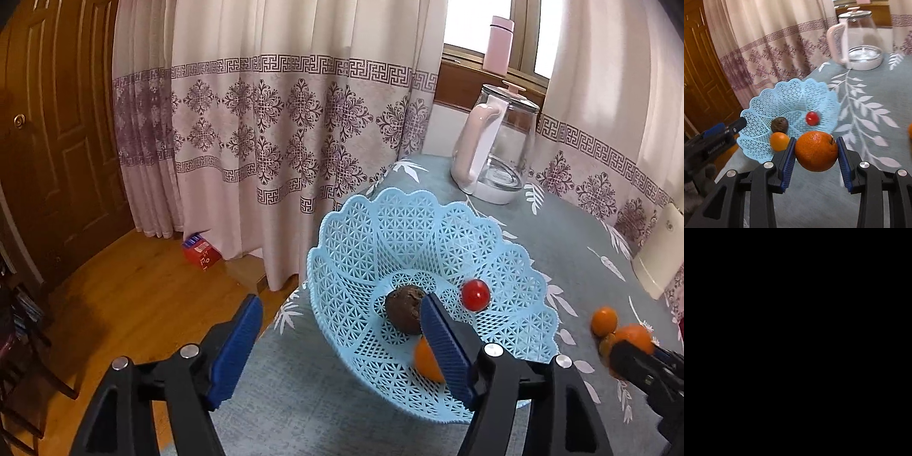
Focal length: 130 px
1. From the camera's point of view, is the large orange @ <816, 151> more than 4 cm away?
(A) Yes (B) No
A
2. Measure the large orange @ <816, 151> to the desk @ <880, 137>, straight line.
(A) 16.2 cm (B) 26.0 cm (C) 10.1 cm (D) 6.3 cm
A
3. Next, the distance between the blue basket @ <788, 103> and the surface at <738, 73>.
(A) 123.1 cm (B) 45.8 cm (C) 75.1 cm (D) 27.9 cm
A
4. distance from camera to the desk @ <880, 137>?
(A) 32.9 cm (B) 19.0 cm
B
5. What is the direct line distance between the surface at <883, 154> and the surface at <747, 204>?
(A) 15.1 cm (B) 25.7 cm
B
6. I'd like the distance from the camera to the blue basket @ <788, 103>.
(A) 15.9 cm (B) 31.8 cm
B
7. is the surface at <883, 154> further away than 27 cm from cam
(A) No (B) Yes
A
